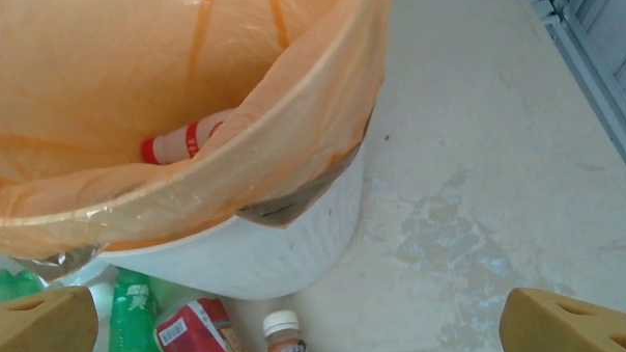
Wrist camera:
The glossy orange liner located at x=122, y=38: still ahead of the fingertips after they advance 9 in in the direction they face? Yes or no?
Yes.
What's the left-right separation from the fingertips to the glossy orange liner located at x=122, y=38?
Looks like 15.5 cm left.
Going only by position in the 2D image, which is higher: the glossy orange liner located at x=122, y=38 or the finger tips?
In the 2D image, the glossy orange liner located at x=122, y=38 appears higher than the finger tips.
